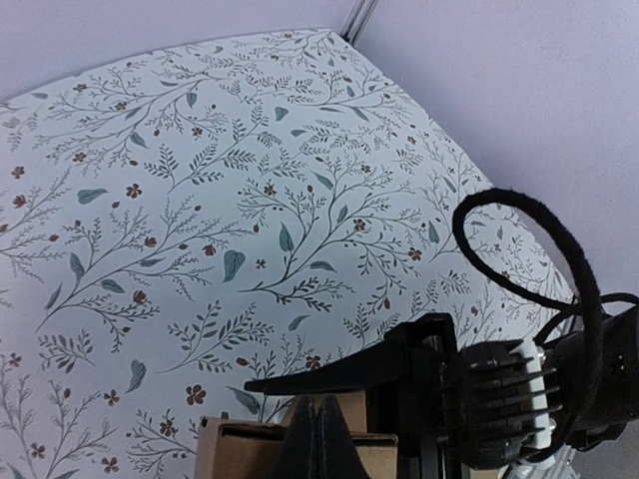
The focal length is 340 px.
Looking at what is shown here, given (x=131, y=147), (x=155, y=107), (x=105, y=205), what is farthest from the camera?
(x=155, y=107)

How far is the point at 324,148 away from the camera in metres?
0.424

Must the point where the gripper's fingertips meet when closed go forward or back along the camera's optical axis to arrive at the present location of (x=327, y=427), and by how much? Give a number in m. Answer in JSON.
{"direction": "back", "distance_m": 0.019}

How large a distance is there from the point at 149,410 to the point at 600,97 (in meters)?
0.692

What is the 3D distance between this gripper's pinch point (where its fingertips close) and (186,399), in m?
0.190

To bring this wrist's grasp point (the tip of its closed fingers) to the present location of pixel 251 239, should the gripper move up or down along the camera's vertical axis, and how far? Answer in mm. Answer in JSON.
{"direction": "up", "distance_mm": 48}

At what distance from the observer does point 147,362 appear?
0.773 feet

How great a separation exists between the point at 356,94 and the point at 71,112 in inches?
16.45

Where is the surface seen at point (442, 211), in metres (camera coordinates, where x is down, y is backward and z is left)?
(-0.032, -0.446, -0.174)

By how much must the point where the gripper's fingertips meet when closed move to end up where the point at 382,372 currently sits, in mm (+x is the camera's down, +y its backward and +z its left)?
(9, -50, -30)

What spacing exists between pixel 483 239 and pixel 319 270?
0.873 ft

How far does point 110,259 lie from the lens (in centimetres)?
26.4

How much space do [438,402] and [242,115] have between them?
38.1 centimetres

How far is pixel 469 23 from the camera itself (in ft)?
1.583

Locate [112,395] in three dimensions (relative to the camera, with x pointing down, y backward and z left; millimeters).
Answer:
(125, -212, 159)

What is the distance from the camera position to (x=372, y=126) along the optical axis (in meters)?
0.485

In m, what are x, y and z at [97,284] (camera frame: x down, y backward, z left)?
(0.043, -0.249, 0.188)

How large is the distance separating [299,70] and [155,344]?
1.458 ft

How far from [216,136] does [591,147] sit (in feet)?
1.870

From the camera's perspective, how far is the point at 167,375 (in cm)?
23.7

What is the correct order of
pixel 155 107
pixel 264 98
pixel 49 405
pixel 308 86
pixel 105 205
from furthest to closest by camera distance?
pixel 308 86 → pixel 264 98 → pixel 155 107 → pixel 105 205 → pixel 49 405

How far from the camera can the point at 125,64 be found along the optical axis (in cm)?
38.3

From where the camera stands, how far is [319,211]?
36.9 centimetres

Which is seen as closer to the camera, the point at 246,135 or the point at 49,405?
the point at 49,405

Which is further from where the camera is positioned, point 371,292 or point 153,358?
point 371,292

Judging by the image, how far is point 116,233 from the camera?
0.277m

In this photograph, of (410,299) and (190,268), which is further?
(410,299)
